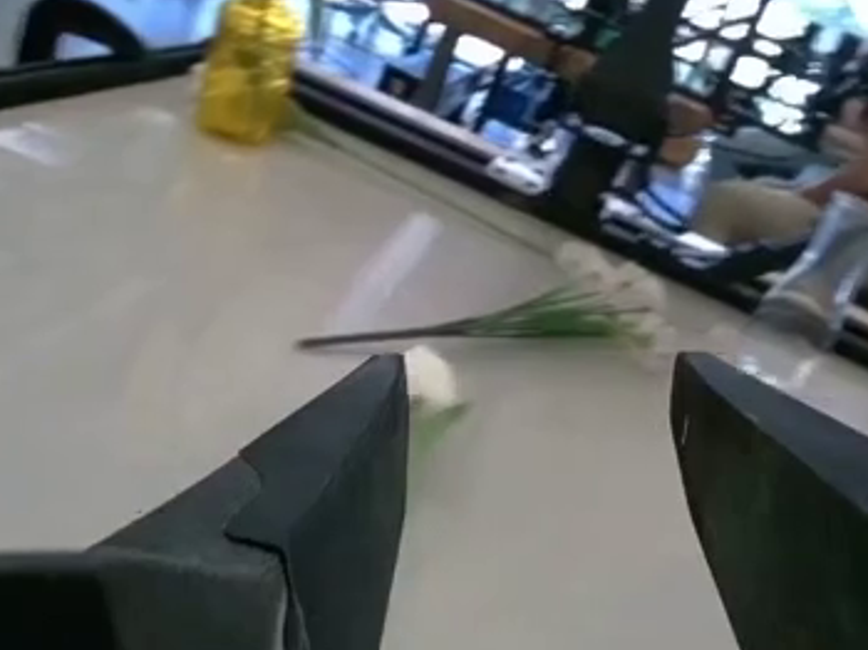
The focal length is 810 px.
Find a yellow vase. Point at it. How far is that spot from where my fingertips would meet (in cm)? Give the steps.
Where the fingertips would meet: at (541, 394), depth ≈ 11.0 cm
Yellow vase: at (246, 93), depth ≈ 59.0 cm
Ahead = object depth − fingertip depth = 59.0 − 11.0 = 48.0 cm
Right of the fingertips ≈ -17.2 cm
Down from the fingertips ≈ -13.7 cm
Distance = √(ahead² + right² + down²) = √(48.0² + (-17.2)² + (-13.7)²) = 52.8 cm
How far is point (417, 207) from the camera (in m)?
0.63
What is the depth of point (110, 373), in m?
0.33
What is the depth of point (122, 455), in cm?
29.5
